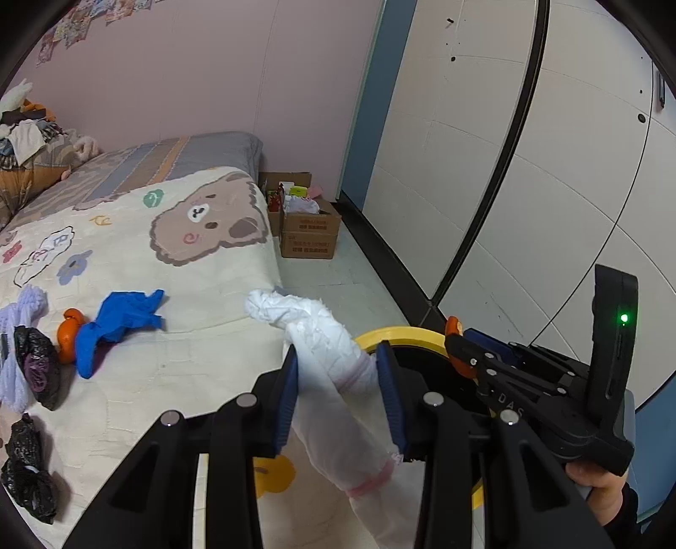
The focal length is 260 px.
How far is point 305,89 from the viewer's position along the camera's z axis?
1.197 meters

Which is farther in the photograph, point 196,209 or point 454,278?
point 454,278

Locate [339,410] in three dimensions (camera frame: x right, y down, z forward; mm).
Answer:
(1, 50, 98)

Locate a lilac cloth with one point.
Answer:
(21,313)

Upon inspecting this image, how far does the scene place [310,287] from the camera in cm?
121.1

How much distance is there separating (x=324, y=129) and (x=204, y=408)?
1655 millimetres

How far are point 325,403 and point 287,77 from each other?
1.636 m

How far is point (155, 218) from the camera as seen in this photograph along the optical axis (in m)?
0.331

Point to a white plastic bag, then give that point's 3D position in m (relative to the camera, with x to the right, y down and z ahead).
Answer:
(334, 363), at (-0.002, 0.032, 0.105)

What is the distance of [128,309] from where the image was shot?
19.4 cm

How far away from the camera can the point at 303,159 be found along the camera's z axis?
152.9cm

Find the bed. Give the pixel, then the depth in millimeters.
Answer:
(178, 262), 294 millimeters

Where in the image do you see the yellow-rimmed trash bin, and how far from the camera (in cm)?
(402, 334), 35.6 cm

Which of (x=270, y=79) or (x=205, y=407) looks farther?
(x=270, y=79)

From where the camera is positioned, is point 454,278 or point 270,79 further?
point 270,79

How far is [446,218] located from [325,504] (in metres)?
0.922

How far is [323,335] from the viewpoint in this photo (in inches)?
4.33

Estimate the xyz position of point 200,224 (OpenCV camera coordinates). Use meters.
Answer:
(-0.199, -0.090, 0.332)

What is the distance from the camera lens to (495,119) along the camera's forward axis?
56.8 centimetres

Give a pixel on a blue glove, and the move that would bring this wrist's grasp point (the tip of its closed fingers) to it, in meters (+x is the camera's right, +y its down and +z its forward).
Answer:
[118, 321], offset (-0.212, -0.001, 0.053)

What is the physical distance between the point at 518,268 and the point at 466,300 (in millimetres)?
237

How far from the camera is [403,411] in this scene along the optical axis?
7.3cm
